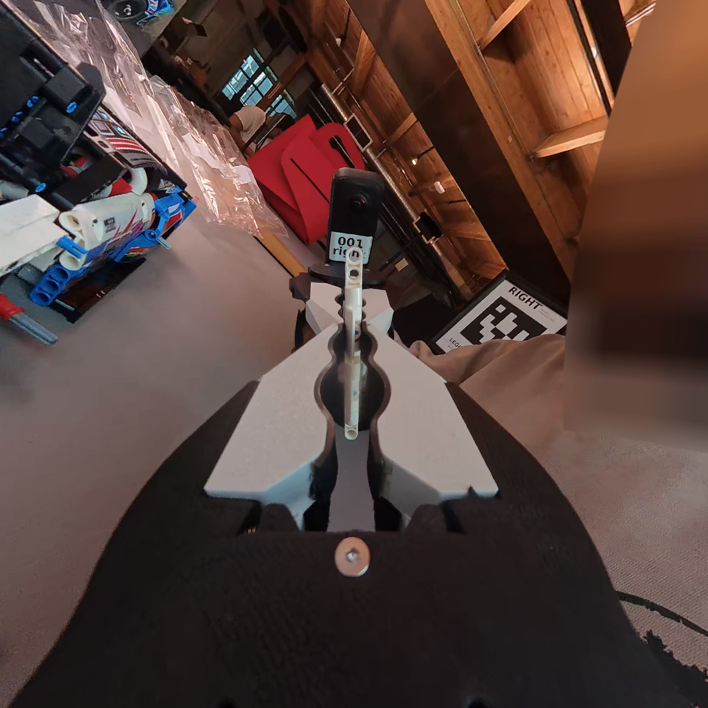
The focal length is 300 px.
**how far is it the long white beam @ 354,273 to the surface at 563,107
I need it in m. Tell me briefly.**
About 4.43 meters, straight-line.

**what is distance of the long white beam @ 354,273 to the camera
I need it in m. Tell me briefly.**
0.13 meters, roughly.

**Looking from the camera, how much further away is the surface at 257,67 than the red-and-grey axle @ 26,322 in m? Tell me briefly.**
4.77 meters, approximately.

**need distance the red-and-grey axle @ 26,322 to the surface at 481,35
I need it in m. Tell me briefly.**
It comes to 4.62 meters.

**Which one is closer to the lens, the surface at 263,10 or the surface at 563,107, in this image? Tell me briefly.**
The surface at 563,107 sits closer.

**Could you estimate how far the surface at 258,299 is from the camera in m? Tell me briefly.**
About 0.39 meters from the camera.

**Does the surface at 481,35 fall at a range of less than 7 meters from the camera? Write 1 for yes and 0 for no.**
1

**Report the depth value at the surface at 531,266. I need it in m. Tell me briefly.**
4.22 meters, roughly.

